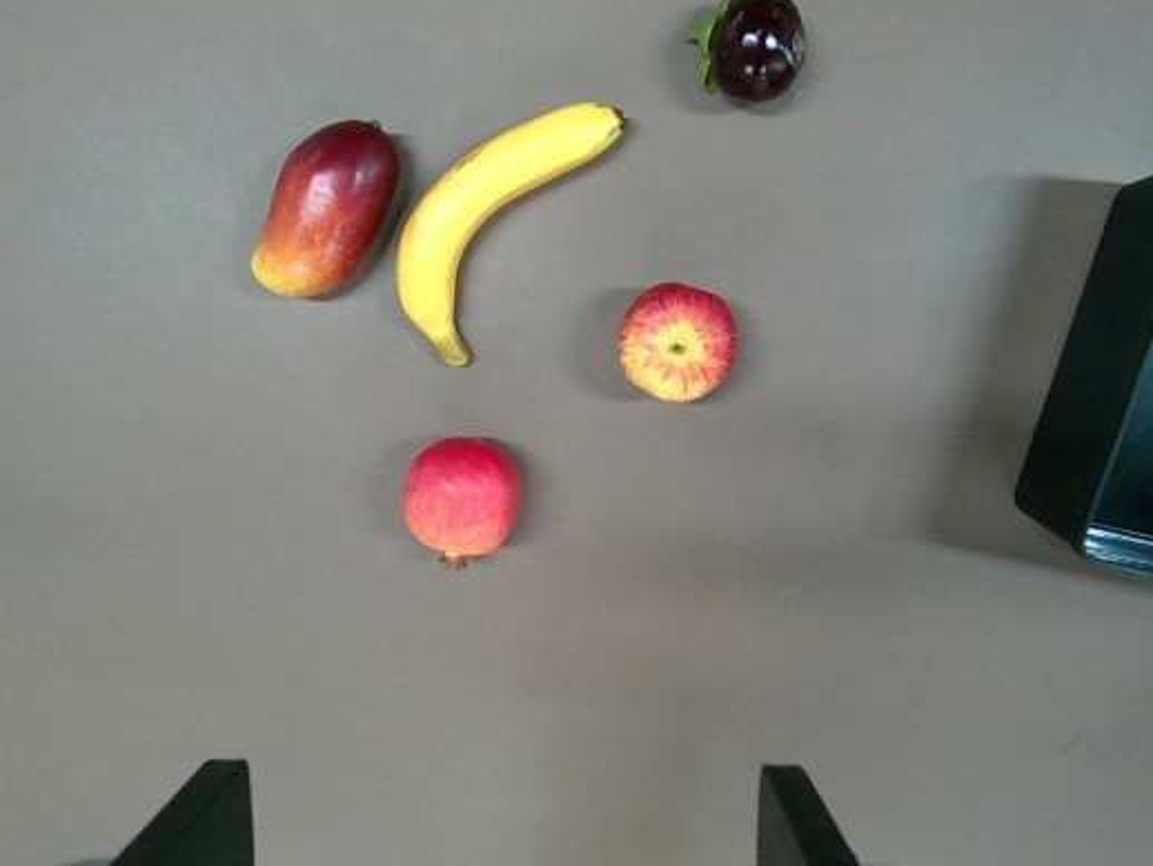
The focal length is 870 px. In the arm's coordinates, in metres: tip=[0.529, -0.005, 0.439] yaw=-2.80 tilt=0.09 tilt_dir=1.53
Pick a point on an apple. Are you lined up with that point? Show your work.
Apple: at (675, 343)
Going straight down, the gripper lands at: (565, 465)
Error right in the picture ≈ 0.070 m
Error up in the picture ≈ 0.083 m
Picture right, in the arm's axes = (cos(yaw), sin(yaw)) = (cos(-2.80), sin(-2.80)) = (-0.942, -0.335)
Picture up, in the arm's axes = (-sin(yaw), cos(yaw)) = (0.335, -0.942)
Move = error right * picture right + error up * picture up = 0.070 * (-0.942, -0.335) + 0.083 * (0.335, -0.942) = (-0.038, -0.102) m
Target = tip + move = (0.529, -0.005) + (-0.038, -0.102) = (0.491, -0.107) m
Distance to move = sqrt((-0.038)^2 + (-0.102)^2) = 0.109 m
Lined up (within 0.02 m)? 0.109 >= 0.02, so no
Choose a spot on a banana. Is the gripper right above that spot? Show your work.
Banana: at (472, 208)
Going straight down, the gripper lands at: (565, 465)
Error right in the picture ≈ -0.052 m
Error up in the picture ≈ 0.169 m
Picture right, in the arm's axes = (cos(yaw), sin(yaw)) = (cos(-2.80), sin(-2.80)) = (-0.942, -0.335)
Picture up, in the arm's axes = (-sin(yaw), cos(yaw)) = (0.335, -0.942)
Move = error right * picture right + error up * picture up = -0.052 * (-0.942, -0.335) + 0.169 * (0.335, -0.942) = (0.106, -0.142) m
Target = tip + move = (0.529, -0.005) + (0.106, -0.142) = (0.635, -0.147) m
Distance to move = sqrt(0.106^2 + (-0.142)^2) = 0.177 m
Lined up (within 0.02 m)? 0.177 >= 0.02, so no
